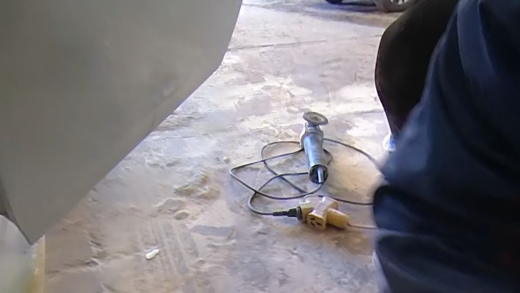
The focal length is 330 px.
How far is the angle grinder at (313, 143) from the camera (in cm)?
102.5
